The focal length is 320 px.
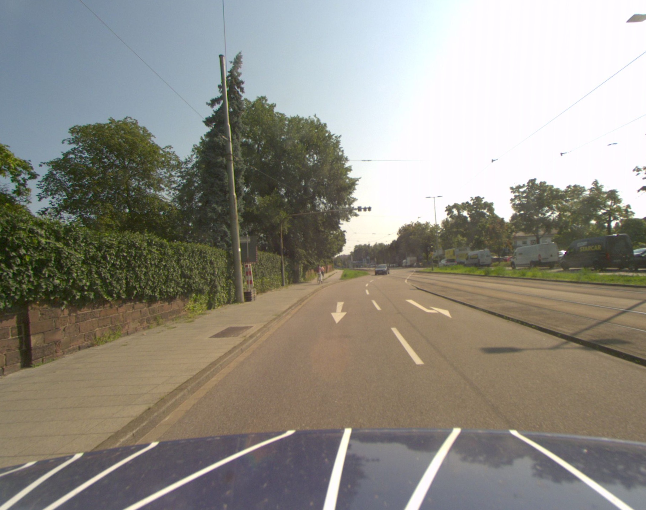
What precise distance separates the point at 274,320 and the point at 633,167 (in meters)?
24.7

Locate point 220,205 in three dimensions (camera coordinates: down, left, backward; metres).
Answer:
(-2.77, 5.70, -19.05)

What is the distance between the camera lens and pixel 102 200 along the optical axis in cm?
2006

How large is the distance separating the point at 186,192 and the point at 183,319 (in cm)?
1794

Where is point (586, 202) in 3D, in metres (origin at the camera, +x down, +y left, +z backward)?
(-4.26, -21.64, -24.73)

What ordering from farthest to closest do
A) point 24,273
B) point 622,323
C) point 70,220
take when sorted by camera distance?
point 70,220 > point 622,323 > point 24,273

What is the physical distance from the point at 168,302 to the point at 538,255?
107ft

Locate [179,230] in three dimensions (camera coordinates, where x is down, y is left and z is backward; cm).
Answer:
(-188, 1104, -2627)

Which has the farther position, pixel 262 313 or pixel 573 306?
pixel 262 313

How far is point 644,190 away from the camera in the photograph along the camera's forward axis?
19511mm

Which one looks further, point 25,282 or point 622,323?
point 622,323

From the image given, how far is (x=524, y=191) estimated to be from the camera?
1394 inches

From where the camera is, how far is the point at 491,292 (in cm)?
1314

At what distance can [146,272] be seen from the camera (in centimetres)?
831

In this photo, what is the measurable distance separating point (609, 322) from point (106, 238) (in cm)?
1134

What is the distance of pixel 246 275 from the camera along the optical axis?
15175 mm

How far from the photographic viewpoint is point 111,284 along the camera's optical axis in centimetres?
716

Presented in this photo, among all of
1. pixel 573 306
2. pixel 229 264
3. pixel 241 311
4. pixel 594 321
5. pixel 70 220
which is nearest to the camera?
pixel 594 321

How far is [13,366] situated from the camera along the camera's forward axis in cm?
533

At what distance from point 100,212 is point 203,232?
8.69 m

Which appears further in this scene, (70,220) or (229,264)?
(70,220)

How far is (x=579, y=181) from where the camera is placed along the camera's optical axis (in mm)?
30844

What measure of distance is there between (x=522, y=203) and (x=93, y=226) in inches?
1510
